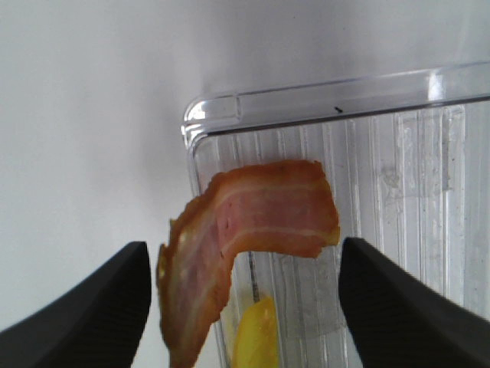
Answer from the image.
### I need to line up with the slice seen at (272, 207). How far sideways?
The left-right offset of the slice seen at (272, 207) with respect to the end effector is 1.5 cm to the right.

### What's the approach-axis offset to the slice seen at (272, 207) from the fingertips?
The gripper's remaining advance to be level with the slice seen at (272, 207) is 6.4 cm.

